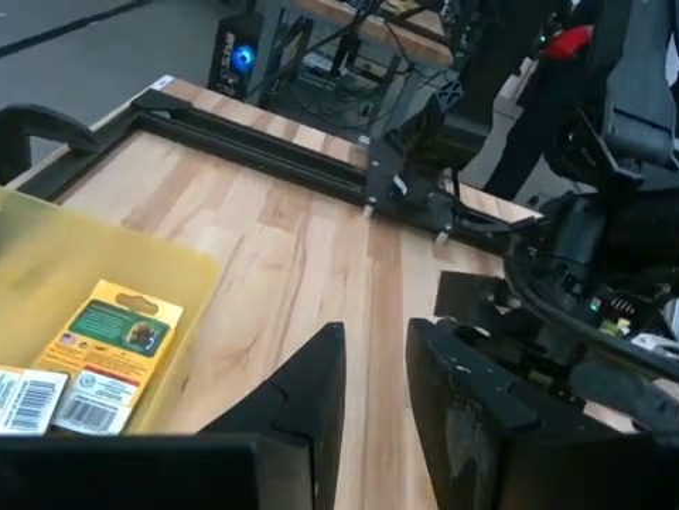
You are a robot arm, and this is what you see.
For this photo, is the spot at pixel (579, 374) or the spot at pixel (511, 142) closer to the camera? The spot at pixel (579, 374).
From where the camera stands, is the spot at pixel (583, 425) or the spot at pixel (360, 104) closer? The spot at pixel (583, 425).
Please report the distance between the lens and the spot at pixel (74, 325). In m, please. Approximately 0.327m.
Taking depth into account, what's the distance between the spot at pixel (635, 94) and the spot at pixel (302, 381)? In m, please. Approximately 0.340m.
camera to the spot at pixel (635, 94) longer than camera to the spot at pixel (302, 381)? Yes.
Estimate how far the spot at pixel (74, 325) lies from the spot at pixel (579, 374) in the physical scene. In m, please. Approximately 0.331m.
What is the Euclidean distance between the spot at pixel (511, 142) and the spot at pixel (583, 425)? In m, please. Approximately 2.747m.
